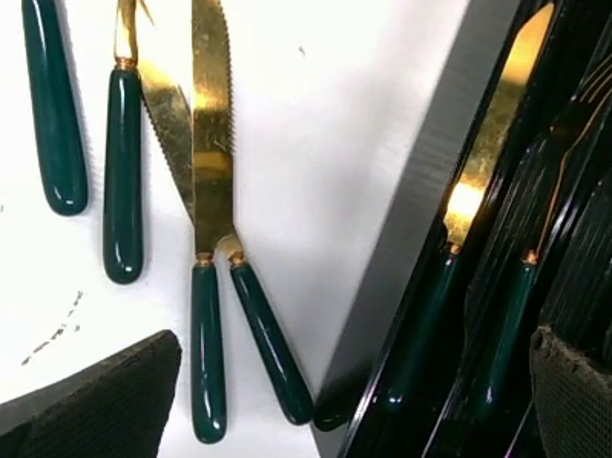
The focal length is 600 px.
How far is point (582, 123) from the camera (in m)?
0.278
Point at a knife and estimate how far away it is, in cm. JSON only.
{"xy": [54, 106], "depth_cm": 21.5}
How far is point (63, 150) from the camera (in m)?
0.221
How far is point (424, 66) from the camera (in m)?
0.259
